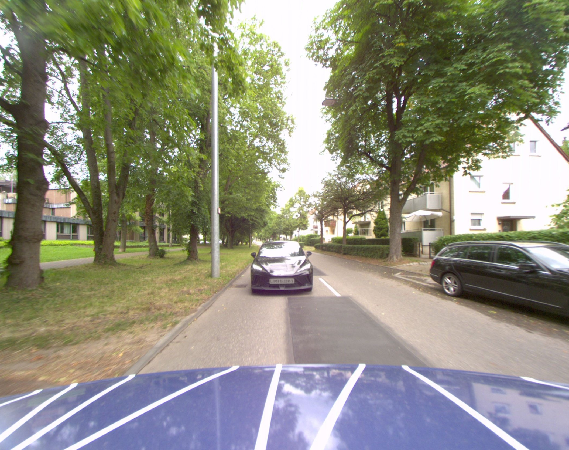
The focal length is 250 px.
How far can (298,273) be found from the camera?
23.4 feet

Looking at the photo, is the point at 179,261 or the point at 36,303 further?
the point at 179,261

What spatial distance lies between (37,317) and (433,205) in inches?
904

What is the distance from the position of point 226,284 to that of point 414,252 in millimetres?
15795

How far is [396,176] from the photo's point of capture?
45.9 ft

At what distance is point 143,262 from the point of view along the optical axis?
15871mm

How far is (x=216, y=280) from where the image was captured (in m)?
8.71

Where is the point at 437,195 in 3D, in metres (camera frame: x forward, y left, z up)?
(20.94, -12.73, 2.41)

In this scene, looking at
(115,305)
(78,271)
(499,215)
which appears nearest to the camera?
(115,305)

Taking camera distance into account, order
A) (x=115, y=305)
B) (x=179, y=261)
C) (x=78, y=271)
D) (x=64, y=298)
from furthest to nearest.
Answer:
1. (x=179, y=261)
2. (x=78, y=271)
3. (x=64, y=298)
4. (x=115, y=305)

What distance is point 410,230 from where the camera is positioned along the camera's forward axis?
2431 cm

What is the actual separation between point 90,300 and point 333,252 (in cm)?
2237

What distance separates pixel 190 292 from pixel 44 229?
1496 inches

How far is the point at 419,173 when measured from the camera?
1318 centimetres

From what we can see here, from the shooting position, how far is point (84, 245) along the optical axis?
97.4 feet

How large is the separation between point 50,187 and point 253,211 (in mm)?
37106

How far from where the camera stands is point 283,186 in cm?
3823

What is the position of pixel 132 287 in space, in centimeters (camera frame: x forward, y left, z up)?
(775, 493, -203)

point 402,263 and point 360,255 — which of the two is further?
point 360,255

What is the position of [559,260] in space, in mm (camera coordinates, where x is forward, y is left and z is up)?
(4889, -5408, -707)

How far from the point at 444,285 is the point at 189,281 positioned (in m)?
8.00

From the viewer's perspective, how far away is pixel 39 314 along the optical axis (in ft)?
15.8

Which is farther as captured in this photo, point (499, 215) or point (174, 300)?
point (499, 215)
